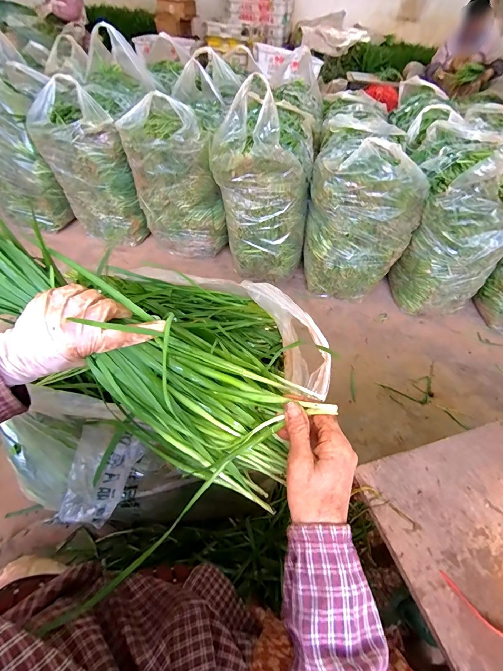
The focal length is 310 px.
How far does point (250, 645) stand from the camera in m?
0.351

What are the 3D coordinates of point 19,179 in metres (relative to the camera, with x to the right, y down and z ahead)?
(-0.916, -0.615, 1.229)

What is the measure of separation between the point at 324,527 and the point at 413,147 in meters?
1.462

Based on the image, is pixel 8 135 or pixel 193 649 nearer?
pixel 193 649

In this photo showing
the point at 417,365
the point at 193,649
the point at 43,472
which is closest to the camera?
the point at 193,649

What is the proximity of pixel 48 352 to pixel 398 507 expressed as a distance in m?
0.464

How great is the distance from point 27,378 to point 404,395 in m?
0.961

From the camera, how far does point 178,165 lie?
1055mm

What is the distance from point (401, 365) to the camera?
1041mm

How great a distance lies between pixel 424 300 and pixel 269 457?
1.011 metres

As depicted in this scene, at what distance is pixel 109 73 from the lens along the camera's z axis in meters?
1.223

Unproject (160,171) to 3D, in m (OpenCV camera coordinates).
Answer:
(-0.319, -0.572, 1.089)

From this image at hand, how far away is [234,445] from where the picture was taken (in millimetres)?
325

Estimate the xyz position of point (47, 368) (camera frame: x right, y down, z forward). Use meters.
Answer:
(-0.212, 0.035, 0.324)

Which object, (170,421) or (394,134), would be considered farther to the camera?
(394,134)

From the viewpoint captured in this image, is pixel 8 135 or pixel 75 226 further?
pixel 75 226

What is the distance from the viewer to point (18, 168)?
1.198 m

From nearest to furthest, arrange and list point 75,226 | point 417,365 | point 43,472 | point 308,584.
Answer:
1. point 308,584
2. point 43,472
3. point 417,365
4. point 75,226

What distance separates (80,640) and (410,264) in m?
1.216

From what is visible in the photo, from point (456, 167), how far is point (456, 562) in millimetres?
1023

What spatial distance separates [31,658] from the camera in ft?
0.687

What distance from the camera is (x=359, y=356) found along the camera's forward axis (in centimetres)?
105.4

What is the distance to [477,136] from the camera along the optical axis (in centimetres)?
103.5
